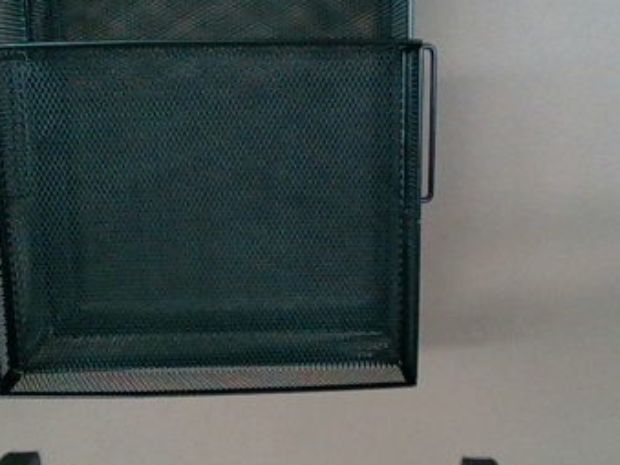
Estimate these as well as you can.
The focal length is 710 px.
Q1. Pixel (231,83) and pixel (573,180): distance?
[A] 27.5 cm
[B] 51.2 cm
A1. A

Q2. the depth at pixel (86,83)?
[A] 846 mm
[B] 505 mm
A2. B

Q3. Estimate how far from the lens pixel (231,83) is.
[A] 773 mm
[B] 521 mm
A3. B

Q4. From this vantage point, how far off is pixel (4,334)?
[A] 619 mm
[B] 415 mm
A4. B

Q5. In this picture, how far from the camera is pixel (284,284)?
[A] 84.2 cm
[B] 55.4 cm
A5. B

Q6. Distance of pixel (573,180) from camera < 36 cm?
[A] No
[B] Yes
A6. A

